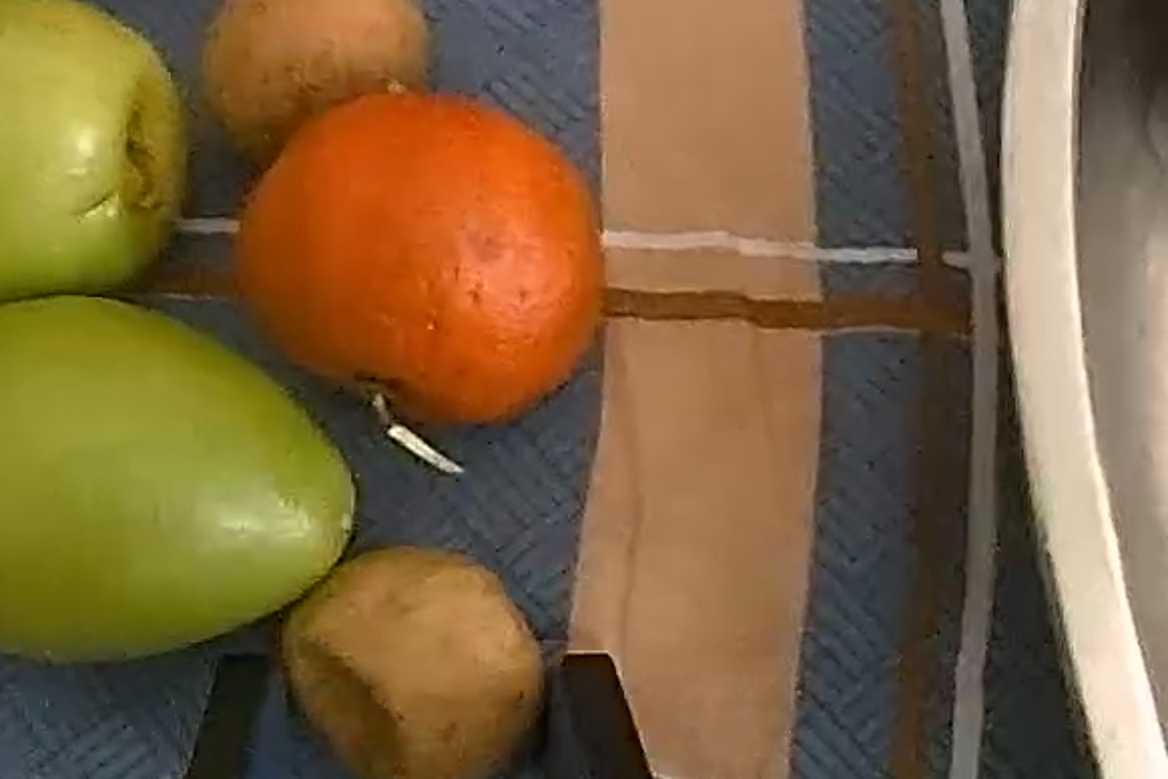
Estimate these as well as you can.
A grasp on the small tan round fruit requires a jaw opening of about 2 centimetres.
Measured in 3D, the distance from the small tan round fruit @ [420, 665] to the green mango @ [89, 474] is 4 centimetres.
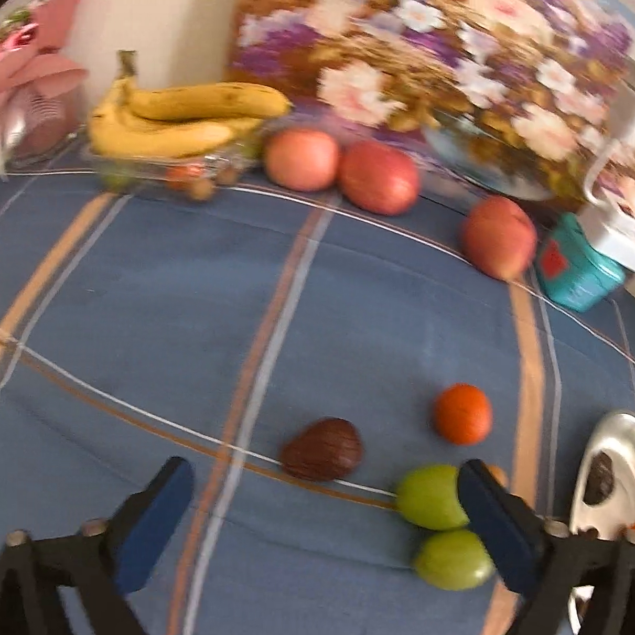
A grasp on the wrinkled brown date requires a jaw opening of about 4 centimetres.
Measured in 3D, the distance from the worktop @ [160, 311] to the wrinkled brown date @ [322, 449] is 14 centimetres.
